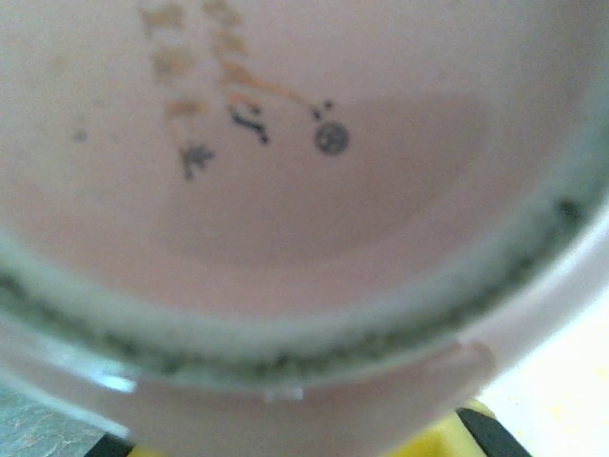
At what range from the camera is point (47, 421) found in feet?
1.17

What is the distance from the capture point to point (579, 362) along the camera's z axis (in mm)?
599

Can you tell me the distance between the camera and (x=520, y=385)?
611 mm

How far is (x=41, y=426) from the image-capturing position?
0.35 meters

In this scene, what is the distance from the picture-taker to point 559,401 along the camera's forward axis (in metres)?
0.58
